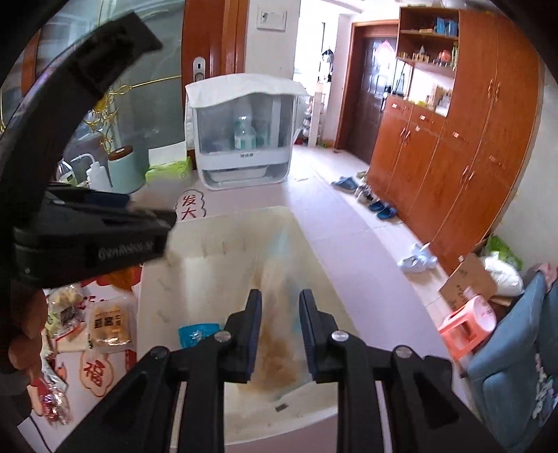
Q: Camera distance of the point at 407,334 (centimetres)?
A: It's about 28.6 cm away.
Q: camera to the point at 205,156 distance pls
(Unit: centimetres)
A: Estimated at 45.8 cm.
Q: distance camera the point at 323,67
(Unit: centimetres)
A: It's about 221.5 cm away.
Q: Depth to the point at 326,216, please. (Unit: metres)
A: The camera is 0.494 m from the point at 326,216.
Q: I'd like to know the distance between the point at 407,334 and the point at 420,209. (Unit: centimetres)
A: That's roughly 161.0 cm.
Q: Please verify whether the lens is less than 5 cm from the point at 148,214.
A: no
